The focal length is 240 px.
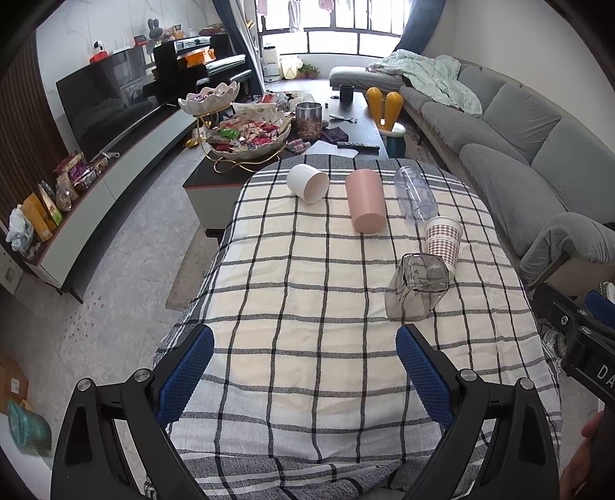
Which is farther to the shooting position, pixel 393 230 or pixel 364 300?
pixel 393 230

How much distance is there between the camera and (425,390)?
0.074m

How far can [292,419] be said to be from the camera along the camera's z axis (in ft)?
0.797

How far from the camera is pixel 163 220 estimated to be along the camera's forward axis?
1228 millimetres

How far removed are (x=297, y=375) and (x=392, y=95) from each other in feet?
4.627

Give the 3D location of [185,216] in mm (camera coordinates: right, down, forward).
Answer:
(-695, -260, 1230)

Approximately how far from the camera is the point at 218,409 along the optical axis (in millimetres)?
223

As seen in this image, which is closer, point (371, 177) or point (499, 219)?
point (371, 177)

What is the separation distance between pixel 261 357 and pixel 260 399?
2.28 inches

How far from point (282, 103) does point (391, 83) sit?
1.651 metres

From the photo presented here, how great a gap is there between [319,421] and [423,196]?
40.3cm

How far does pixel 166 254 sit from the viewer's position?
1.066 meters

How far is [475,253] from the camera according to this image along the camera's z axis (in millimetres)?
379

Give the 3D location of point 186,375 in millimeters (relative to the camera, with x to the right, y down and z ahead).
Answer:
(-46, 45, 77)

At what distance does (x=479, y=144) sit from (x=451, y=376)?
57.32 inches

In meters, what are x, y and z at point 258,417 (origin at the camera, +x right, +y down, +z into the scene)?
(-0.056, 0.187, 0.233)

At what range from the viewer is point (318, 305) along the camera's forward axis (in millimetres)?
338

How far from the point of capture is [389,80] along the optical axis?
5.844ft

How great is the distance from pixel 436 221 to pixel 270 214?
1.007ft

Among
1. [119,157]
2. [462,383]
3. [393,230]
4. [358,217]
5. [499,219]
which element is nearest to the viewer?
[462,383]

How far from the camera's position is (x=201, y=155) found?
169.1cm

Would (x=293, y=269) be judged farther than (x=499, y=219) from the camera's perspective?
No

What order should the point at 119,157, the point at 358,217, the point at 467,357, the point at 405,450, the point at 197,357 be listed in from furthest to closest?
the point at 119,157, the point at 358,217, the point at 467,357, the point at 405,450, the point at 197,357
